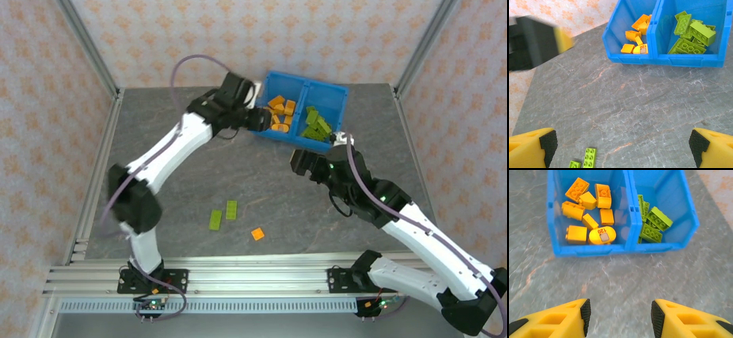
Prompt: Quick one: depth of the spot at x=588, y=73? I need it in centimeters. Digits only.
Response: 53.2

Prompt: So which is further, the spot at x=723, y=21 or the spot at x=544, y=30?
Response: spot at x=723, y=21

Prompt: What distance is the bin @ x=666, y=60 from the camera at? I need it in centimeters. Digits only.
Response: 34.3

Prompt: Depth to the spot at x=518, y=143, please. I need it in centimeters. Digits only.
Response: 6.9

